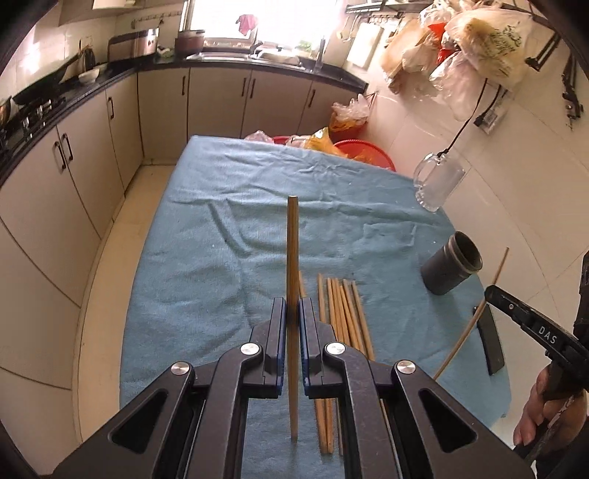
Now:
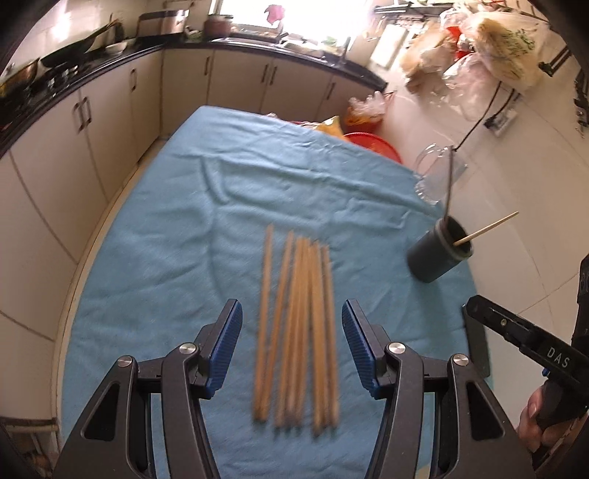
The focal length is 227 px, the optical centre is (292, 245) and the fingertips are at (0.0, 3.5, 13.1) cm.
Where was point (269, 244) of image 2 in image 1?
[302, 292]
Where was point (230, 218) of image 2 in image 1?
[258, 271]
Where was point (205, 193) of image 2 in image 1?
[225, 246]
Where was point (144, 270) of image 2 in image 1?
[185, 343]
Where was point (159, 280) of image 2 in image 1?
[204, 351]
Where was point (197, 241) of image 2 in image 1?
[232, 302]
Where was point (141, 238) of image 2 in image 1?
[171, 308]
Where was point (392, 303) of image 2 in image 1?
[416, 322]
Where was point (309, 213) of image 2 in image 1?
[330, 249]
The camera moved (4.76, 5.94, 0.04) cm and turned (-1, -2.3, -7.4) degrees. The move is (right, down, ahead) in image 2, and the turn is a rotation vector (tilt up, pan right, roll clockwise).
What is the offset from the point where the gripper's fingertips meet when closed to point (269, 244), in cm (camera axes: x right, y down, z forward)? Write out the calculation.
In image 1: (302, 292)
Lens distortion: small
With the camera's turn undone = (302, 292) rotated by (1, 2.3, 7.4) degrees = (305, 289)
Shift in y = 289 - 244 = 45 px
Pixels from centre = 289 - 245 = 44 px
Depth = (focal length · move down - pixels from centre · move ahead) / shift = (227 · 5.94 - 44 · 0.04) / 45 = (1348.38 - 1.76) / 45 = 1346.62 / 45 = 29.9 cm
Right of the camera = (x - centre x) · depth / focal length = (269 - 292) · 29.9 / 227 = -3.0 cm
Down from the camera = (y - centre y) · depth / focal length = (244 - 245) · 29.9 / 227 = -0.1 cm
From the fingertips = (right, down, depth) - fingertips = (-3.0, -0.1, 29.9) - (0.0, 3.5, 13.1) = (-3.0, -3.6, 16.8) cm
Between the fingers? no
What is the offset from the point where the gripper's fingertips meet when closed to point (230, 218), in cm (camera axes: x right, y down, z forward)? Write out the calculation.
In image 1: (258, 271)
Lens distortion: small
With the camera's turn undone = (258, 271) rotated by (1, 2.3, 7.4) degrees = (265, 263)
Shift in y = 263 - 218 = 45 px
Pixels from centre = 263 - 245 = 18 px
Depth = (focal length · move down - pixels from centre · move ahead) / shift = (227 · 5.94 - 18 · 0.04) / 45 = (1348.38 - 0.72) / 45 = 1347.66 / 45 = 29.9 cm
Right of the camera ≈ -8.5 cm
Down from the camera ≈ -3.7 cm
From the fingertips = (right, down, depth) - fingertips = (-8.5, -3.7, 29.9) - (0.0, 3.5, 13.1) = (-8.5, -7.2, 16.8) cm
Between the fingers? no
